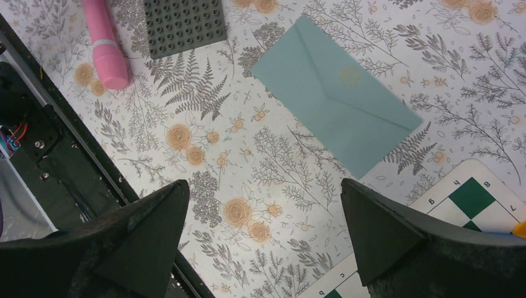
Distance from the fingertips to the pink cylinder: 0.38 m.
Distance from the fingertips to the studded grey plate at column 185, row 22: 0.36 m.
